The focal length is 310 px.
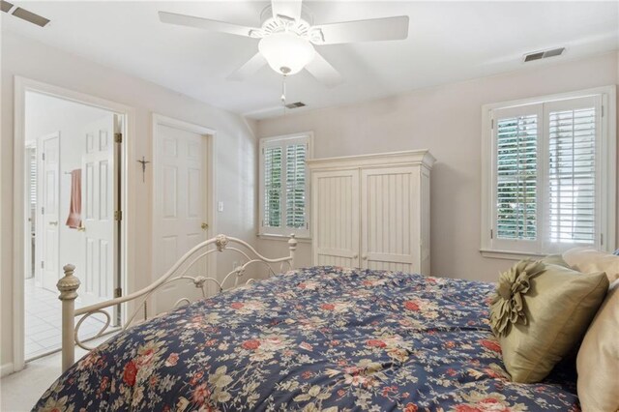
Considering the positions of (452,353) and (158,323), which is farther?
(158,323)

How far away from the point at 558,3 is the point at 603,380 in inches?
89.2

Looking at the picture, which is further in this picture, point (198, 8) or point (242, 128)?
point (242, 128)

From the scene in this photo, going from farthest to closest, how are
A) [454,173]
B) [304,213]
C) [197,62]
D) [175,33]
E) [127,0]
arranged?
[304,213], [454,173], [197,62], [175,33], [127,0]

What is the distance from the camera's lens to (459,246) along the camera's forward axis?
318cm

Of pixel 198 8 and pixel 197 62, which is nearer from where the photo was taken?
pixel 198 8

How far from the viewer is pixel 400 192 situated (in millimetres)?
2928

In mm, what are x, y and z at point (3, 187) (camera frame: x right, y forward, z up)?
(-2192, 2199, 135)

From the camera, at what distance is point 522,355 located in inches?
34.9

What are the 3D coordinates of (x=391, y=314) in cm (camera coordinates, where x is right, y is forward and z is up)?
(38, 144, -51)

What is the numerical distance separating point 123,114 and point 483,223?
3655 mm

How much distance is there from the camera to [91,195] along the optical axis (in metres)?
3.32

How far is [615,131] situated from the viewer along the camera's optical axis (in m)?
2.52

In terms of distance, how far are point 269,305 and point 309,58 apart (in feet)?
4.62

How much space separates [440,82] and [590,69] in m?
1.19

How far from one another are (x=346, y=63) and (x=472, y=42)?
1.00 meters

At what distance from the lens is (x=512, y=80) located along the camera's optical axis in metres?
2.93

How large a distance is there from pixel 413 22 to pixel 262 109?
7.70 feet

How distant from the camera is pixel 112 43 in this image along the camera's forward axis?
241 centimetres

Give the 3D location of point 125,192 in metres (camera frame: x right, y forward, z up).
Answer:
(-1.78, 2.97, 0.13)

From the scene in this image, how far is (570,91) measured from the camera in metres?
2.69

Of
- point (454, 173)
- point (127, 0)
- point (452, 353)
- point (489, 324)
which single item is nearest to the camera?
point (452, 353)

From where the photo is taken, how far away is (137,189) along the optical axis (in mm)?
3061
